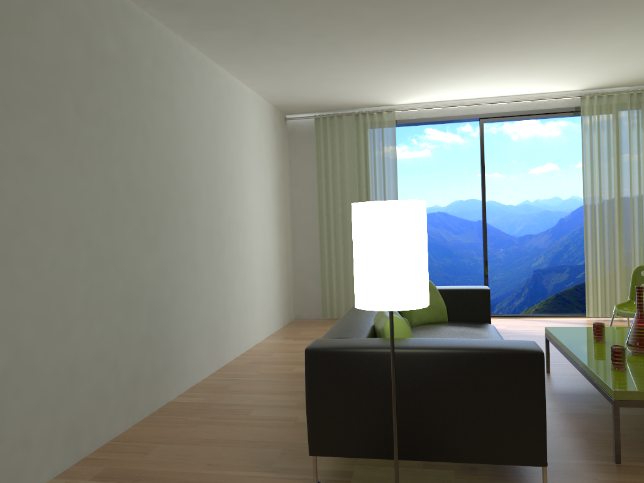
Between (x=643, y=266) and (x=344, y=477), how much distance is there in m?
3.51

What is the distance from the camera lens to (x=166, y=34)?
3987 millimetres

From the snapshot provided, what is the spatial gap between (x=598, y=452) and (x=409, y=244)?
5.42 ft

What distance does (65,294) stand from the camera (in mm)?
2810

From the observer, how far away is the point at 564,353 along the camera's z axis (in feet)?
11.8

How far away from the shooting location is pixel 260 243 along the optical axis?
5956 millimetres

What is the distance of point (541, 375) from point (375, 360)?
677 millimetres

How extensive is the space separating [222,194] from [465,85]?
2.91 m

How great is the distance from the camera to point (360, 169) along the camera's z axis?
273 inches

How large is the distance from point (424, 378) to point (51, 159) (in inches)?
80.9

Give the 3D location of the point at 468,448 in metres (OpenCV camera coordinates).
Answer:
(0.61, 0.86, 2.33)

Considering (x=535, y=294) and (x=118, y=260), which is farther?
(x=535, y=294)

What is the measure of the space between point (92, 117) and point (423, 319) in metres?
2.75

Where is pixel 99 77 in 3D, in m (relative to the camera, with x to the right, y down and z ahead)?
(-1.26, -0.93, 3.16)

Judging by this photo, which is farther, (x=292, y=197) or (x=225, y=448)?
(x=292, y=197)

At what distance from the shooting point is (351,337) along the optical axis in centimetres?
270

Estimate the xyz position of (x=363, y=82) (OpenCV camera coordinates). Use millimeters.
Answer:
(421, -1622, 5697)

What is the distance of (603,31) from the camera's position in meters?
4.42

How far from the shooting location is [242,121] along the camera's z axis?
5507 millimetres

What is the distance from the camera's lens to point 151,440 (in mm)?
3131

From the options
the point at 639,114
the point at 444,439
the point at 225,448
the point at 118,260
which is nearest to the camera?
the point at 444,439

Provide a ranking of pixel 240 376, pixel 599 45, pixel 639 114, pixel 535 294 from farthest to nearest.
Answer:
1. pixel 535 294
2. pixel 639 114
3. pixel 599 45
4. pixel 240 376
